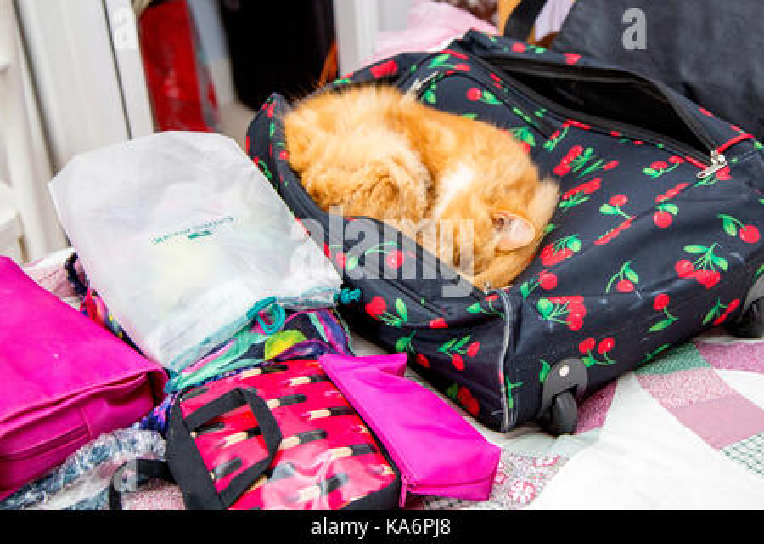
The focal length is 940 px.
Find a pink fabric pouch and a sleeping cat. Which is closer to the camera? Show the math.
Pink fabric pouch: at (416, 429), depth ≈ 91.0 cm
Sleeping cat: at (421, 174), depth ≈ 119.2 cm
Depths: 91.0 < 119.2
Closer: pink fabric pouch
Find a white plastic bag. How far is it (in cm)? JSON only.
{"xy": [185, 242], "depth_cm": 106.5}
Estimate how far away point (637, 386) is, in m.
1.056
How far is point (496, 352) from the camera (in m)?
0.967
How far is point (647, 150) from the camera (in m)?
1.168
